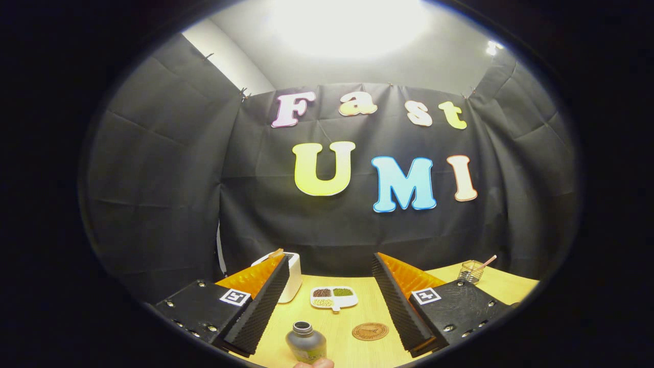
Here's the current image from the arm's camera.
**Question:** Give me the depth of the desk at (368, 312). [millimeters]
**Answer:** Roughly 346 mm from the viewpoint.

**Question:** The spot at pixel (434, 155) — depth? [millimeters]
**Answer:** Somewhere near 742 mm.

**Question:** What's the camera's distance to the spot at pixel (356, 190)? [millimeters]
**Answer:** The depth is 725 mm.

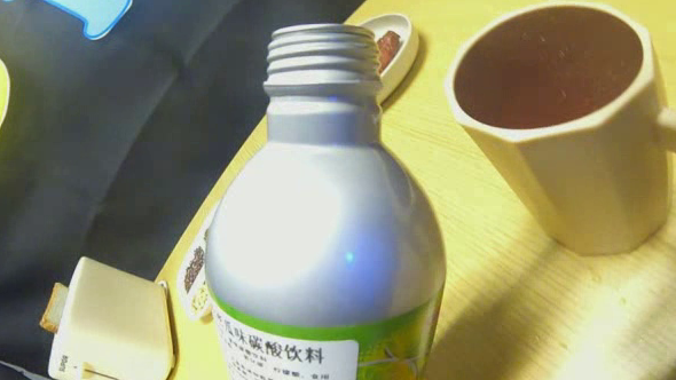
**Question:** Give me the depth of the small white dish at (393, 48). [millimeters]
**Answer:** Roughly 399 mm from the viewpoint.

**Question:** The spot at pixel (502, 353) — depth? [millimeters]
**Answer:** Somewhere near 170 mm.

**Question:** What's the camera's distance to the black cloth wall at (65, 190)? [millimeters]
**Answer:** The depth is 521 mm.

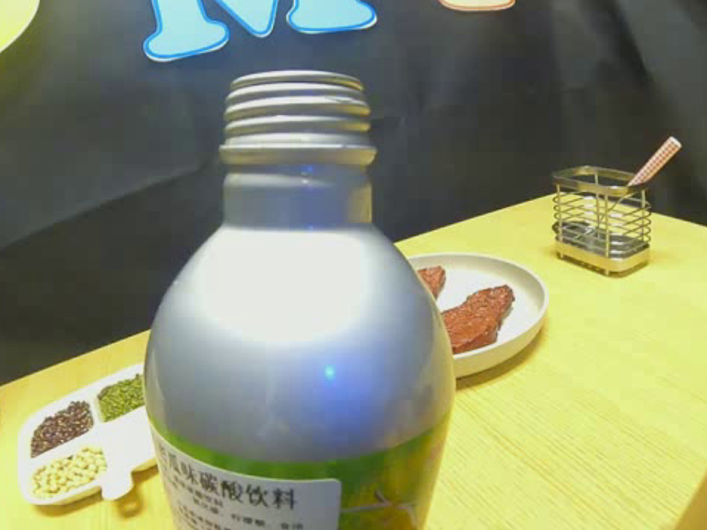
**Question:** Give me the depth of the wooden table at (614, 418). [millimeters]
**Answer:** Roughly 257 mm from the viewpoint.

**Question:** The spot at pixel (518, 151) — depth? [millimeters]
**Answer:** Somewhere near 769 mm.

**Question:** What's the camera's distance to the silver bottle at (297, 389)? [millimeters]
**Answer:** The depth is 71 mm.

